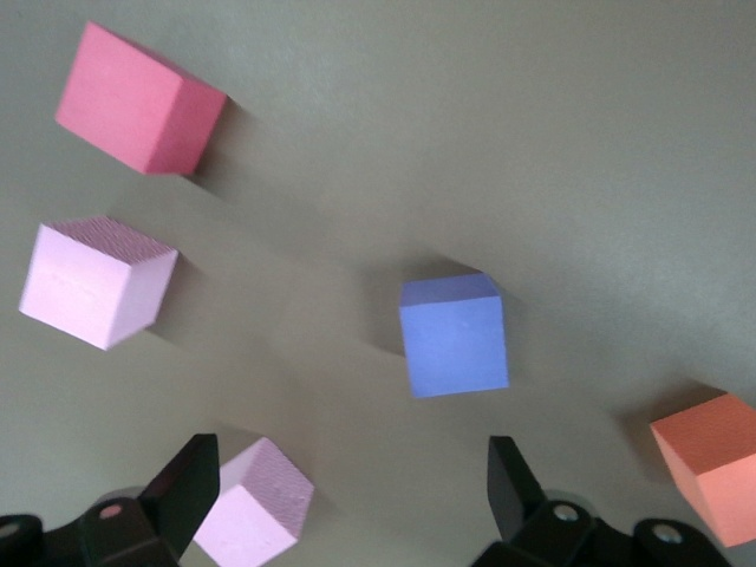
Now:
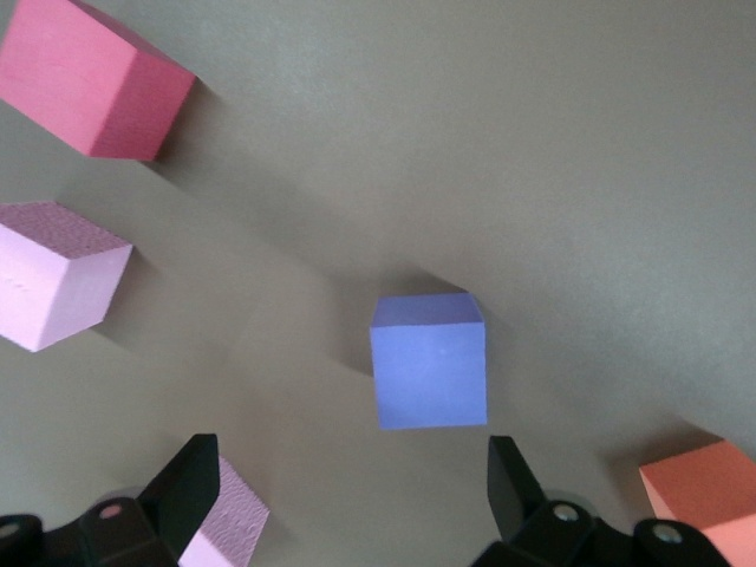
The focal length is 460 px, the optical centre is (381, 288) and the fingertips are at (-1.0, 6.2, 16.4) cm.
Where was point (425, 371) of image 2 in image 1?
[450, 342]
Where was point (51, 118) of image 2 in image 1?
[110, 143]
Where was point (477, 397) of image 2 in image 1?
[498, 363]
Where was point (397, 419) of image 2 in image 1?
[428, 388]
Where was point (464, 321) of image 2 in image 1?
[482, 296]
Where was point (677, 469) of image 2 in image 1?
[685, 422]
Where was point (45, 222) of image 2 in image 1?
[103, 234]
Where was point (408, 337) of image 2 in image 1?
[433, 313]
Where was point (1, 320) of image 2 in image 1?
[74, 323]
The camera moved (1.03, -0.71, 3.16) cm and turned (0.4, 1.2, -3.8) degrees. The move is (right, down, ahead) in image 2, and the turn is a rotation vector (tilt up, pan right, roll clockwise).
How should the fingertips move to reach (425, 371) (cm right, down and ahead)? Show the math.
In image 1: (450, 342)
Lens distortion: small
Without the rotation = (450, 342) rotated by (-0.4, -1.2, 3.8) degrees = (436, 349)
Shift in y = 349 - 371 = -22 px
Pixels from centre = 349 - 288 = 61 px
Depth = (focal length * move down - pixels from centre * move ahead) / shift = (460 * (-0.71) - 61 * 3.16) / (-22) = (-326.6 - 192.76) / (-22) = -519.36 / (-22) = 23.6 cm
Right of the camera = (x - centre x) * depth / focal length = (425 - 381) * 23.6 / 460 = 2.3 cm
Down from the camera = (y - centre y) * depth / focal length = (371 - 288) * 23.6 / 460 = 4.3 cm
From the fingertips = (right, down, depth) - fingertips = (2.3, 4.3, 23.6) - (-1.0, 6.2, 16.4) = (3.3, -1.9, 7.2) cm
Would the fingertips close on that exact spot? no
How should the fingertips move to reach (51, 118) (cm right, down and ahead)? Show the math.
In image 1: (110, 143)
Lens distortion: small
Without the rotation = (110, 143) rotated by (-0.4, -1.2, 3.8) degrees = (108, 127)
Shift in x = 108 - 51 = 57 px
Pixels from centre = 108 - 381 = -273 px
Depth = (focal length * move right - pixels from centre * move ahead) / shift = (460 * 1.03 - (-273) * 3.16) / 57 = (473.8 - (-862.68)) / 57 = 1336.48 / 57 = 23.4 cm
Right of the camera: about -17.0 cm
Down from the camera: about -8.8 cm
From the fingertips = (right, down, depth) - fingertips = (-17.0, -8.8, 23.4) - (-1.0, 6.2, 16.4) = (-16.0, -15.0, 7.0) cm
Would the fingertips close on that exact spot? no
